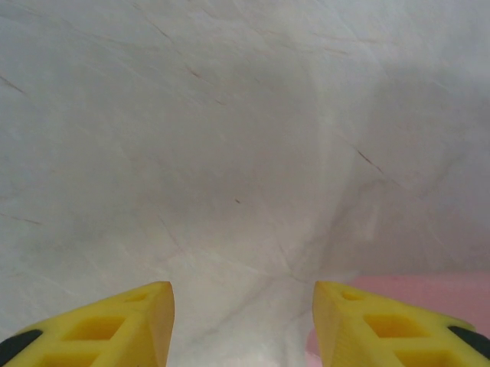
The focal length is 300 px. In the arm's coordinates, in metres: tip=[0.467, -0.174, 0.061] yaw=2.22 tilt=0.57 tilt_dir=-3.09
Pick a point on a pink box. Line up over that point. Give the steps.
Pink box: pixel (428, 287)
Where the gripper would land: (213, 268)
Gap right in the image ~ 0.123 m
Gap up in the image ~ -0.023 m
Image right, in the arm's axes = (cos(yaw), sin(yaw)) = (cos(2.22), sin(2.22)) = (-0.605, 0.797)
Image up, in the arm's axes = (-sin(yaw), cos(yaw)) = (-0.797, -0.605)
Move = gap right * image right + gap up * image up = 0.123 * (-0.605, 0.797) + (-0.023) * (-0.797, -0.605) = (-0.056, 0.112) m
Goal = tip + move = (0.467, -0.174) + (-0.056, 0.112) = (0.411, -0.062) m
Distance to move = sqrt((-0.056)**2 + 0.112**2) = 0.125 m
Lined up before the move (within 0.02 m)? 0.125 >= 0.02, so no
